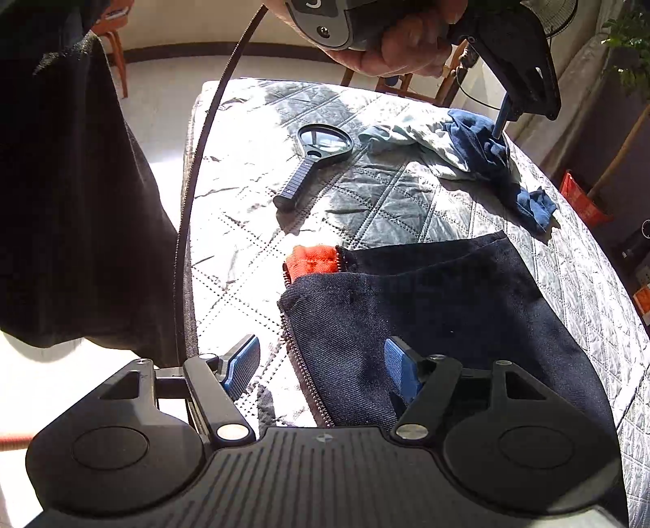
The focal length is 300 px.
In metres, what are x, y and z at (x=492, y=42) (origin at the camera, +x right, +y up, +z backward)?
(0.105, 0.142, -0.126)

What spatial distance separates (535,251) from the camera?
1.047 ft

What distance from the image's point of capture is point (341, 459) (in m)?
0.05

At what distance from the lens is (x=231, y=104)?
343 mm

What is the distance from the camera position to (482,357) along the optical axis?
0.614 feet

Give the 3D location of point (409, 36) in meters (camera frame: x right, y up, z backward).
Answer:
(0.034, 0.092, -0.090)

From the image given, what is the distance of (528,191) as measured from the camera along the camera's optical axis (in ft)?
1.27

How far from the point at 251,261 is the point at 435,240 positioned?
0.17m

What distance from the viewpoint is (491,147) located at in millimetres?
341

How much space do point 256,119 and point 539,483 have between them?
390mm

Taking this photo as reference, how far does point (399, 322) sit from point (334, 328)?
47 mm

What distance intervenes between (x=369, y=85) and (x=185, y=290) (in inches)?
77.01

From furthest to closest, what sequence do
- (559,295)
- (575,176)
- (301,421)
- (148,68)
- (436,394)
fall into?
(148,68)
(575,176)
(559,295)
(301,421)
(436,394)

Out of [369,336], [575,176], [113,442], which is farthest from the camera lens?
[575,176]

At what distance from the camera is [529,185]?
0.39 m

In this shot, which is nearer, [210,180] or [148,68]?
[210,180]

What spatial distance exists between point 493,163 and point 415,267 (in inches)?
9.09

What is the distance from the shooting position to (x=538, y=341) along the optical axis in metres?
0.21

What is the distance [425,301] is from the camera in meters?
0.21

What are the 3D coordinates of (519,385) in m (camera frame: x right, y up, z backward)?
(0.056, -0.033, -0.070)

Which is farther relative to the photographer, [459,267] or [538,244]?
[538,244]

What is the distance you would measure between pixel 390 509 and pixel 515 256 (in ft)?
0.98

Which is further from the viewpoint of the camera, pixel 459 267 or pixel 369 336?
pixel 459 267
